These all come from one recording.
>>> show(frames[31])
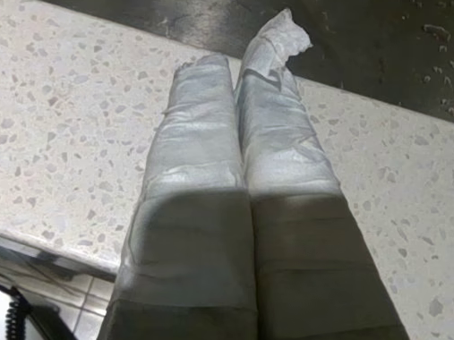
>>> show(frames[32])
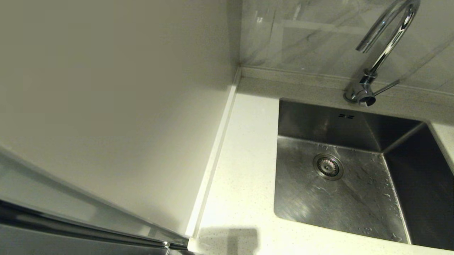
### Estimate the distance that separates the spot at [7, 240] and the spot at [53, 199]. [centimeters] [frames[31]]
2.2

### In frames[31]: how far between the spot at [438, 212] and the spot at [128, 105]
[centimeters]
12.7

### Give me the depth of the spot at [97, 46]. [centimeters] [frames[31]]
23.0

